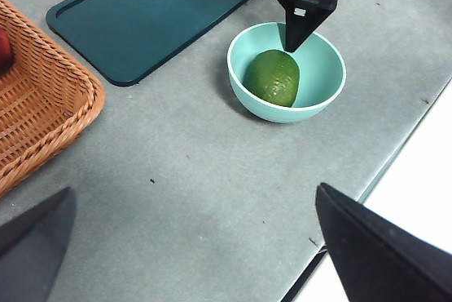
Query: Does the ray from the fingers go within 2 in of the teal bowl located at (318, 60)?
Result: Nope
Query: 4 in forward along the gripper axis — would that still leave it short of the basket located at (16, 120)?
Result: Yep
Query: Give the depth of the dark tray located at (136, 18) relative to the camera. Give it in inches.
Result: 18.9 in
Query: Find the gripper displacement, left-right and up-down in the camera view, that aligns it with the dark tray. Give it in inches.
Result: Left by 3.2 in, then up by 0.4 in
Query: How far forward until the jaws are level with the teal bowl? Give it in inches.
Result: 11.3 in
Query: Is the target, the basket, left or right of where the fingers are?
Result: Left
